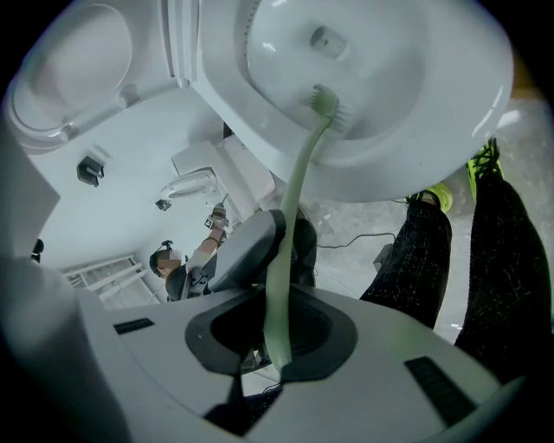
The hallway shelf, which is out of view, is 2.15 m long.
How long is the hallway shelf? The hallway shelf is 2.15 m long.
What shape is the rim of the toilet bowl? Rounded, like an oval.
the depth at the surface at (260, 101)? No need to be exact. 200 mm
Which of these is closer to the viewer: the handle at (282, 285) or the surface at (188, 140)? the handle at (282, 285)
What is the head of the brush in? The brush head is in the white toilet bowl.
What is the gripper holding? It is holding a pale green brush by its long handle.
